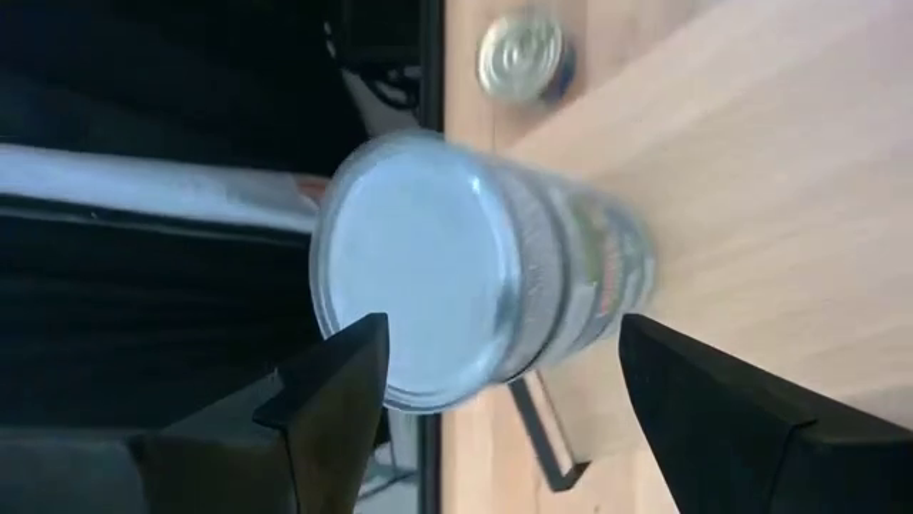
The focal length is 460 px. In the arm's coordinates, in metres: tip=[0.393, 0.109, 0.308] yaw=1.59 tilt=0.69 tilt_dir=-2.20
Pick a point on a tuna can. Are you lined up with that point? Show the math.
Tuna can: pixel (528, 62)
Where the gripper would land, going straight down: (534, 335)
Error right in the picture ≈ -0.114 m
Error up in the picture ≈ 0.206 m
Picture right, in the arm's axes = (cos(yaw), sin(yaw)) = (cos(1.59), sin(1.59)) = (-0.019, 1.000)
Picture up, in the arm's axes = (-sin(yaw), cos(yaw)) = (-1.000, -0.019)
Move = error right × picture right + error up × picture up = -0.114 × (-0.019, 1.000) + 0.206 × (-1.000, -0.019) = (-0.204, -0.118) m
Target = tip + move = (0.393, 0.109) + (-0.204, -0.118) = (0.189, -0.009) m
Distance to move = √((-0.204)² + (-0.118)²) = 0.236 m
Lined up (within 0.02 m)? 0.236 ≥ 0.02, so no
